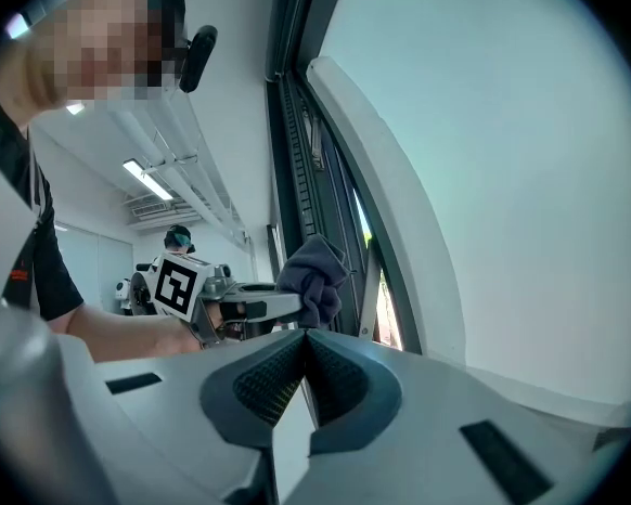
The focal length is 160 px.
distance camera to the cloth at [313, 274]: 197 mm.
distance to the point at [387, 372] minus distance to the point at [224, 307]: -110 mm.
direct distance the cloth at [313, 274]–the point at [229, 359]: 141 mm.
